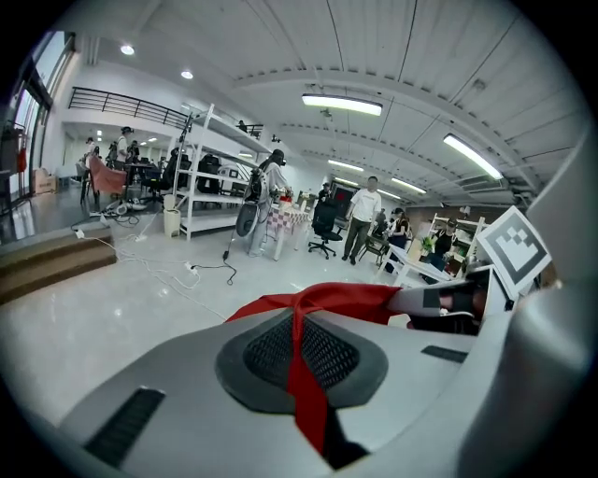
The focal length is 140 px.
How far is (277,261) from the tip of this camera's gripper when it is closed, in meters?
2.004

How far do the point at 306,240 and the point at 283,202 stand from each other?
5.427 feet

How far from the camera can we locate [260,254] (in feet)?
6.817

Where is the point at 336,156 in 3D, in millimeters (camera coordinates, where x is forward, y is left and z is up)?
(4422, -1470, 3032)

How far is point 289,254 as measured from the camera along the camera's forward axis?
244.4cm

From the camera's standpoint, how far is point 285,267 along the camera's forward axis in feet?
6.569

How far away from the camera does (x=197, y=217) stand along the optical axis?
2120 millimetres

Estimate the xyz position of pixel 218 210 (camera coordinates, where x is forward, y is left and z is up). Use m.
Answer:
(2.962, 1.777, 0.720)

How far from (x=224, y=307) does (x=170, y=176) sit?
2681 mm

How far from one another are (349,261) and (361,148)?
3.112 m

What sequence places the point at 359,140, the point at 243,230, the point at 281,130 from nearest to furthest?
the point at 243,230 → the point at 359,140 → the point at 281,130

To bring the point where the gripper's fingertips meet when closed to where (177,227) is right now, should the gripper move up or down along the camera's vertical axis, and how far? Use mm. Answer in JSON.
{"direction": "up", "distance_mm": 273}

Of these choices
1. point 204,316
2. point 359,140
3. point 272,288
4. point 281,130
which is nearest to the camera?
point 204,316

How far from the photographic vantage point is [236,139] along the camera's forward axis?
2262 millimetres

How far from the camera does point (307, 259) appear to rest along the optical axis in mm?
2490

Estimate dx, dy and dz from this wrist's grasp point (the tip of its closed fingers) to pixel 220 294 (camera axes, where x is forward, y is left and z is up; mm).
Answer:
(1058, 696, -438)

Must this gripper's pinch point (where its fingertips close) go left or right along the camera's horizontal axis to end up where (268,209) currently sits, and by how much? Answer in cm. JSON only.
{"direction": "left", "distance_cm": 35.8}

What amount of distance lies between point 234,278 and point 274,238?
61.94 inches

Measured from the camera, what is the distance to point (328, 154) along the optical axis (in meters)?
4.508

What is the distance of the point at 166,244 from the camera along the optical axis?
1.522 meters

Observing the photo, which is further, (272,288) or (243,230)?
(243,230)

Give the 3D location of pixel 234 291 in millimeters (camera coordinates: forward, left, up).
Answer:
(1257, 593, -487)

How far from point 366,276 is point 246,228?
227.5cm

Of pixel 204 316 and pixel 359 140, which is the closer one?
pixel 204 316

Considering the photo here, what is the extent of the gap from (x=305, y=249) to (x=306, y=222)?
62.7 centimetres

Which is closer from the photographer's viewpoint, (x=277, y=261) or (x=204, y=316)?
(x=204, y=316)

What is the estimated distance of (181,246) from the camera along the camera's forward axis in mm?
1625
